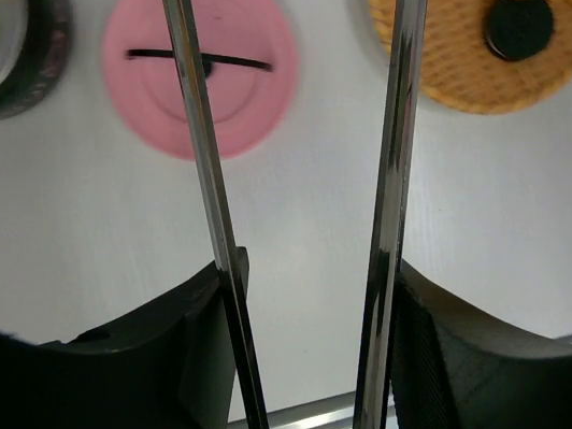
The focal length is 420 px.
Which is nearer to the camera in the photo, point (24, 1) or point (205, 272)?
point (205, 272)

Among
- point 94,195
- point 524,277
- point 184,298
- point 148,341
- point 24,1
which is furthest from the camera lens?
point 524,277

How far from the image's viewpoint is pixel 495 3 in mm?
273

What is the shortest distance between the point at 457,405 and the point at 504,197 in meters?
0.294

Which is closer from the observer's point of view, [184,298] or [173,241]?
[184,298]

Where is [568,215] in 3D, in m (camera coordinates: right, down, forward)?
(0.228, 0.001, 0.326)

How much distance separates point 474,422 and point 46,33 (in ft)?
0.890

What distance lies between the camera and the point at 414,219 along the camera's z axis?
1.035ft

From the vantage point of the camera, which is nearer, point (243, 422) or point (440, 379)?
point (440, 379)

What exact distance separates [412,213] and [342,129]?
0.273ft

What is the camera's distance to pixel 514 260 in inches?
12.98

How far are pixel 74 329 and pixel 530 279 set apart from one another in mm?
355

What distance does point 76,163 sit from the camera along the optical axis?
28.9 centimetres

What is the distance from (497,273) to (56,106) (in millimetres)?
347

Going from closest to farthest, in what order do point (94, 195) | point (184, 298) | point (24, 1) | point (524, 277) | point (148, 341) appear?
point (148, 341)
point (184, 298)
point (24, 1)
point (94, 195)
point (524, 277)

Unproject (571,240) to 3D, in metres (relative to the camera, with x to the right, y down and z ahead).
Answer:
(0.233, 0.021, 0.330)

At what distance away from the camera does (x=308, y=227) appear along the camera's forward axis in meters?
0.311

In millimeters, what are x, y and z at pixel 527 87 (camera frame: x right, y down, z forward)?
(171, -90, 285)

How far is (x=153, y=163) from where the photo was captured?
0.293m

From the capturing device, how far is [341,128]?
0.298m

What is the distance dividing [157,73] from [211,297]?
0.683ft

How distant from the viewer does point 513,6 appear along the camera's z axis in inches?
10.64

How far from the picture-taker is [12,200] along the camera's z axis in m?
0.291
